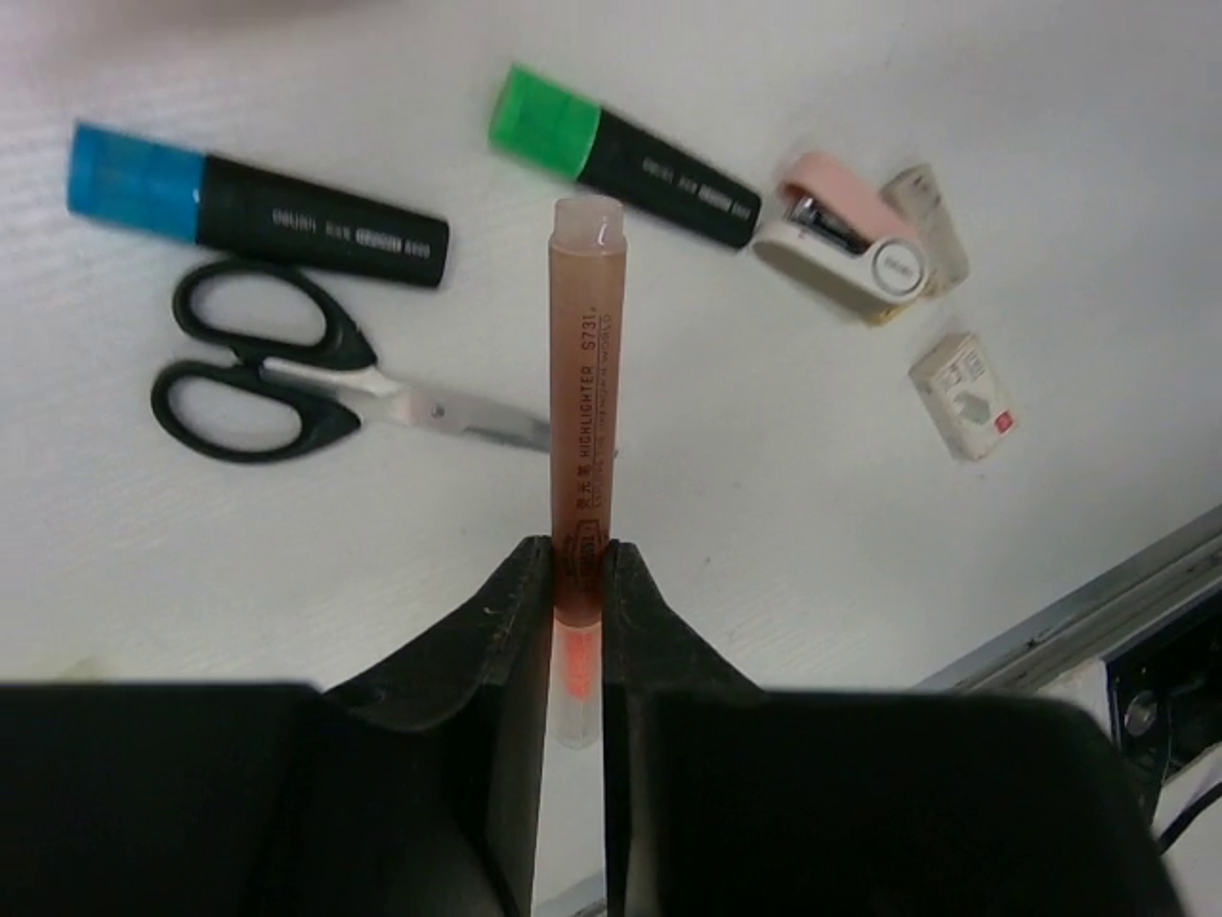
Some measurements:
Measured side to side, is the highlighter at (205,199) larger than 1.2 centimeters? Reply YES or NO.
YES
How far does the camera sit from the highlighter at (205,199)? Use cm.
About 21.1 centimeters from the camera.
